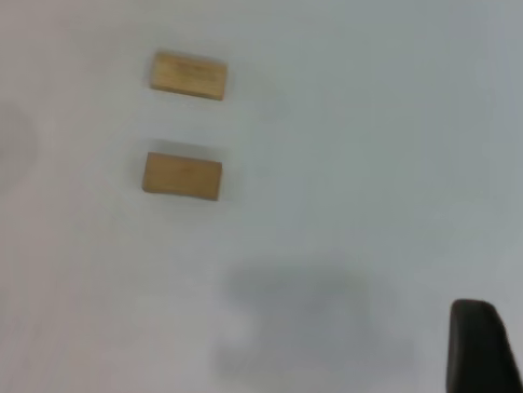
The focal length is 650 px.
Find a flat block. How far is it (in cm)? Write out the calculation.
Pixel: (188, 75)
Edge pixels: (151, 68), (226, 81)
Span in the image = √((226 − 151)² + (81 − 68)²) = 76 px
True span ≈ 6.4 cm
Depth = focal length × true span ÷ span in the image = 650 × 6.4 ÷ 76 = 54.7 cm
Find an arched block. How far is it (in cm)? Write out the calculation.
Pixel: (183, 175)
Edge pixels: (144, 171), (220, 181)
Span in the image = √((220 − 144)² + (181 − 171)²) = 77 px
True span ≈ 6.2 cm
Depth = focal length × true span ÷ span in the image = 650 × 6.2 ÷ 77 = 52.3 cm
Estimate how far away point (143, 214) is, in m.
0.559
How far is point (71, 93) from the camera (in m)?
0.561
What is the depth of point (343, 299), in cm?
58.3
